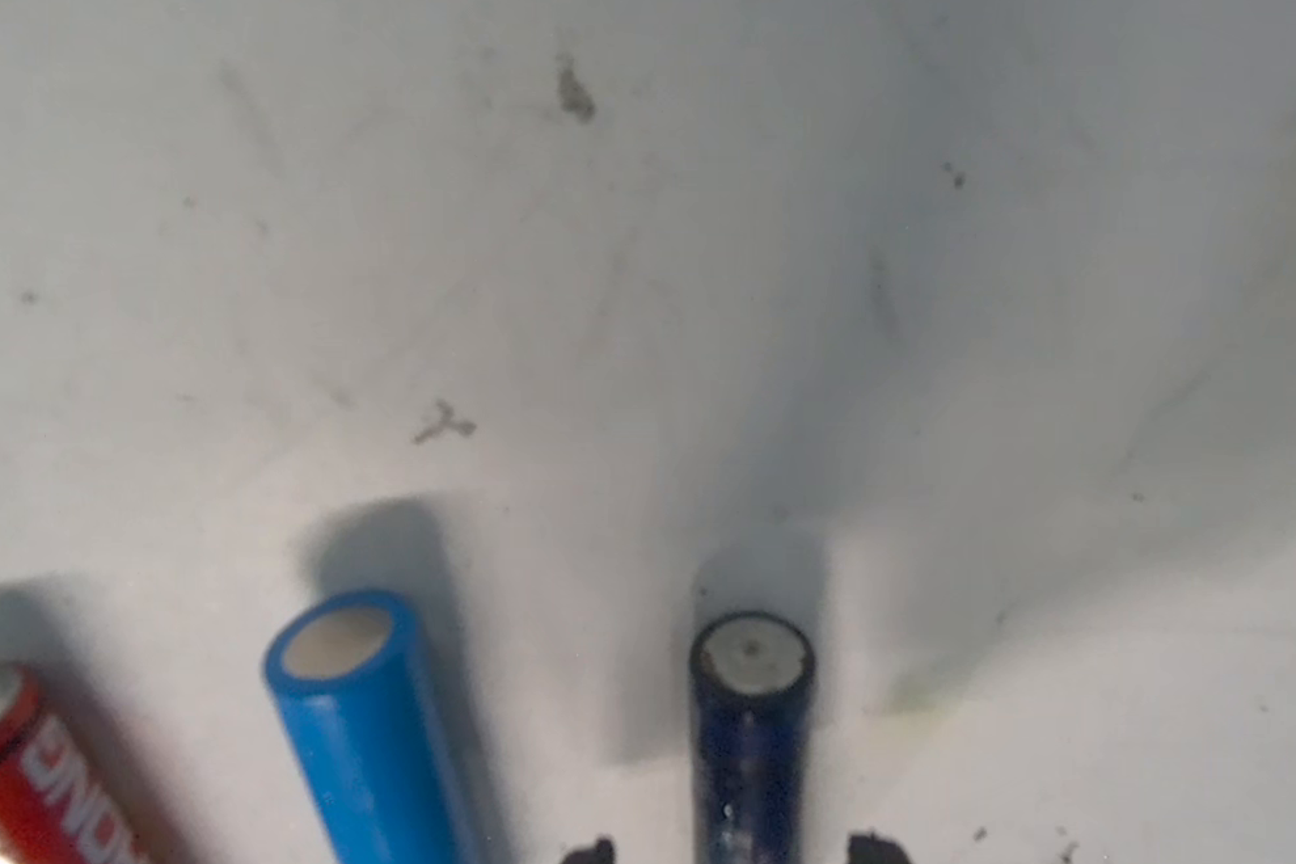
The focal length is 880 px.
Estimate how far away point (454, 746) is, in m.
0.101
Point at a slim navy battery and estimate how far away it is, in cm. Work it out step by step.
Pixel: (747, 804)
Opposite edges: (693, 810), (802, 810)
Span in pixels = 802 - 693 = 109 px
True span ≈ 1.2 cm
Depth = focal length · true span / span in pixels = 880 · 1.2 / 109 = 9.7 cm
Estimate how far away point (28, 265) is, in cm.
7.4
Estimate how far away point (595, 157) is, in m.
0.076
